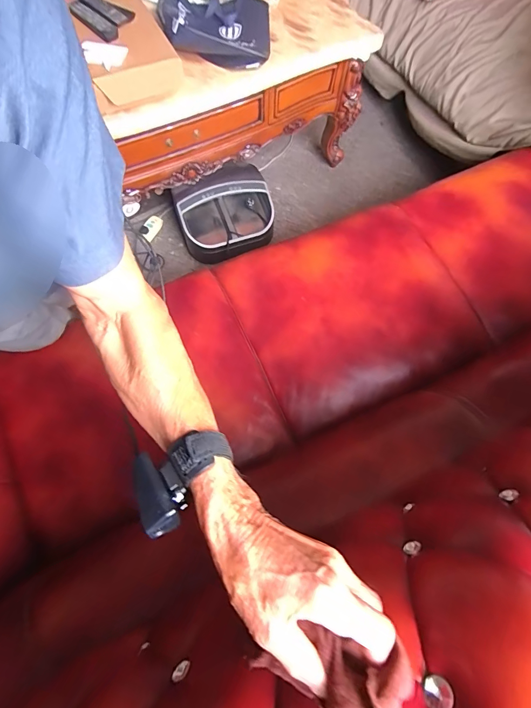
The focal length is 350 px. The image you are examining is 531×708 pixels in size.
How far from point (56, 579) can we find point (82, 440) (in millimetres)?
272

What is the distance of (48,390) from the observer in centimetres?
82.7

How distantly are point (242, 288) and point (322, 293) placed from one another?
222mm

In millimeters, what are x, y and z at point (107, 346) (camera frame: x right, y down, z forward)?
(-158, -8, 347)

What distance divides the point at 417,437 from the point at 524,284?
62.8cm

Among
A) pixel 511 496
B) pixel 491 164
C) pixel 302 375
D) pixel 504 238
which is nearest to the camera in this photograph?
pixel 511 496

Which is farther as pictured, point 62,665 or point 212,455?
point 62,665

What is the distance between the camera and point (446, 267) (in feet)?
3.252

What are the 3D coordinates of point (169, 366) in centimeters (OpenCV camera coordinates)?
(-9.2, 1.2, 33.3)

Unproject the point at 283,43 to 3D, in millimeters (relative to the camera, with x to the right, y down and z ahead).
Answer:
(58, -1020, 1143)

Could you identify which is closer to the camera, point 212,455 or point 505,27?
point 212,455

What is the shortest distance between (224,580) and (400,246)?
39.06 inches

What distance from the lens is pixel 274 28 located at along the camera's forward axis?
1148 millimetres

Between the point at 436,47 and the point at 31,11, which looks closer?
the point at 31,11

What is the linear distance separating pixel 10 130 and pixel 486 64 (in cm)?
173.3

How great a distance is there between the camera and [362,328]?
2.959 feet

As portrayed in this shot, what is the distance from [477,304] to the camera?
99.5cm

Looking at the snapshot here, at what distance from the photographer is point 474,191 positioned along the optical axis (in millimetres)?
1086

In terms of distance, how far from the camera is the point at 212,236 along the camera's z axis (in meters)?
1.430

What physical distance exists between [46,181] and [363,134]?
1819mm

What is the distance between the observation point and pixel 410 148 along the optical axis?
5.323 ft

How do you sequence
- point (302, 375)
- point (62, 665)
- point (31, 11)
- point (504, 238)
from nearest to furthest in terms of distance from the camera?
1. point (31, 11)
2. point (62, 665)
3. point (302, 375)
4. point (504, 238)

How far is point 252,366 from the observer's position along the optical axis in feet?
2.961
